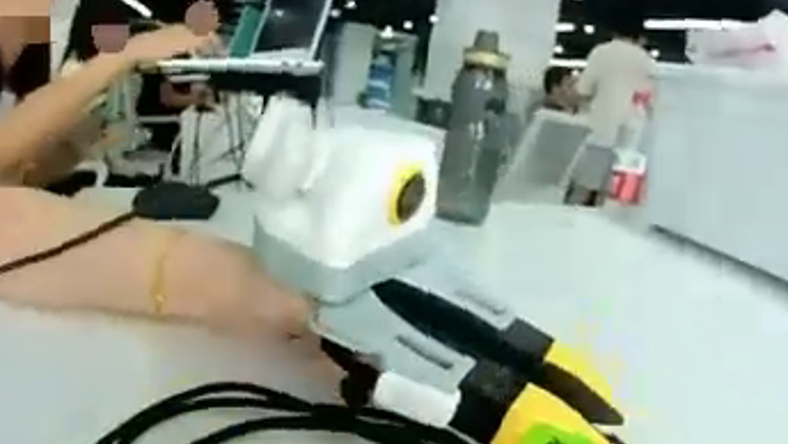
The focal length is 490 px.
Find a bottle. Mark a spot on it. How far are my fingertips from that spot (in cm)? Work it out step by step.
Where the fingertips would meet: pixel (460, 421), depth ≈ 12.8 cm
Bottle: pixel (475, 145), depth ≈ 59.1 cm
Forward = object depth − fingertip depth = 59.1 − 12.8 = 46.3 cm
Right of the fingertips ≈ 5.7 cm
Down from the fingertips ≈ -15.3 cm
Total distance = √(forward² + right² + down²) = √(46.3² + 5.7² + (-15.3)²) = 49.1 cm
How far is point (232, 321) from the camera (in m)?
0.260
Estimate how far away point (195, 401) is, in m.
0.195
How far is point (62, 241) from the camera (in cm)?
24.1
